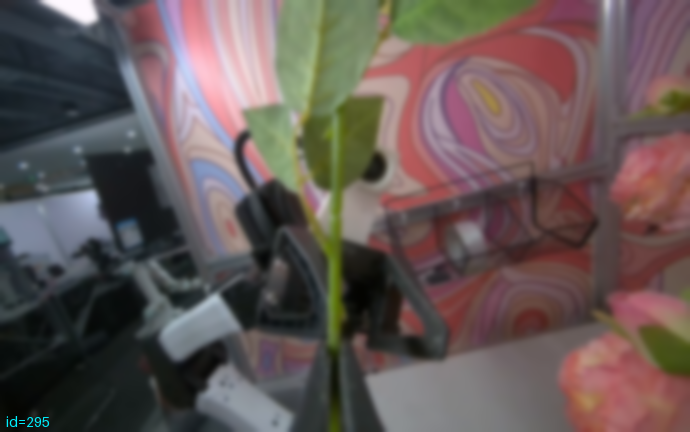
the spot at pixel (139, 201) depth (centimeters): 64
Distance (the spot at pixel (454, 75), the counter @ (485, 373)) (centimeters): 66
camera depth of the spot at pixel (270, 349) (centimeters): 72
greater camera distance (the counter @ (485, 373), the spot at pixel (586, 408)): counter @ (485, 373)
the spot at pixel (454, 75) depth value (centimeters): 55
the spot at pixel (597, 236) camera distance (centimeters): 63
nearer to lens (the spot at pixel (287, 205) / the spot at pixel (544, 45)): spot at pixel (287, 205)
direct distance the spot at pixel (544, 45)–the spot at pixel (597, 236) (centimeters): 47
